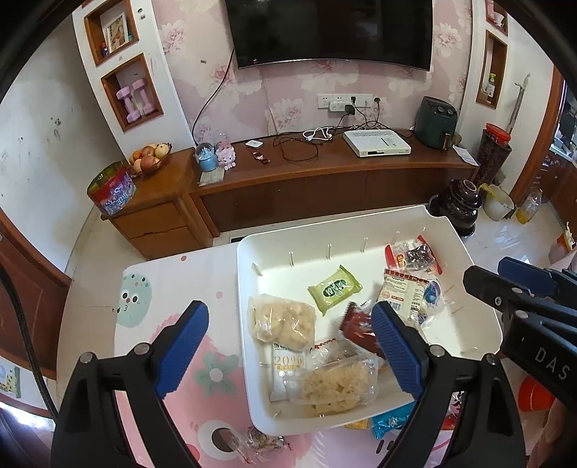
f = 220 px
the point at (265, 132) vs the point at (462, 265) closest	The point at (462, 265)
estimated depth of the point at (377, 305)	10 cm
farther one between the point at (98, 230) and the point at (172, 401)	The point at (98, 230)
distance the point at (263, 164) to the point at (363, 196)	57 cm
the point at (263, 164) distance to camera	105 cm
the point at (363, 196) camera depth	117 cm
